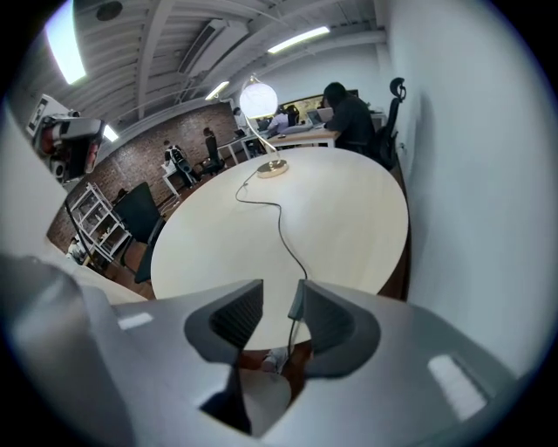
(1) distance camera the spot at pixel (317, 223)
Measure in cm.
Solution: 29.3 cm
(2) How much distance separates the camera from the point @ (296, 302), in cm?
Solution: 16.7 cm
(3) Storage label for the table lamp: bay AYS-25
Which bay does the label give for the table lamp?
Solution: Bay AYS-25
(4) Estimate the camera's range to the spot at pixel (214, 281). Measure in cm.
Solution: 24.5 cm
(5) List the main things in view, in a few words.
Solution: Lamp, cord, tables, chairs, people, white shelf, ceiling lights, gripper fingers
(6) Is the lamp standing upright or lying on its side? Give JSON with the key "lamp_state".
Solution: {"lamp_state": "upright"}
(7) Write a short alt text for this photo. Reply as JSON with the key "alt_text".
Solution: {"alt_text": "Fisheye view past a gripper's dark fingers, showing a pale tabletop with a globe lamp in an office."}
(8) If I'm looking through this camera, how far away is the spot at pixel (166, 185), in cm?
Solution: 361.3 cm
